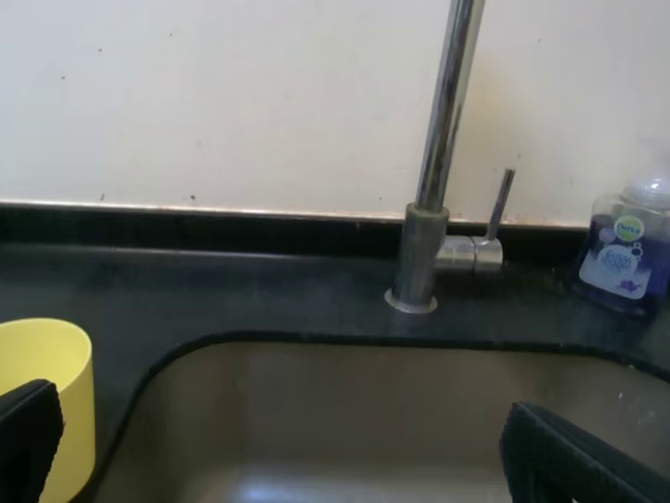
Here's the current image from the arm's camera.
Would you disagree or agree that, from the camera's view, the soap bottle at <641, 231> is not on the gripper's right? disagree
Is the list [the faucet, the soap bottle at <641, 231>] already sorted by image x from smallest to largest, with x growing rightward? yes
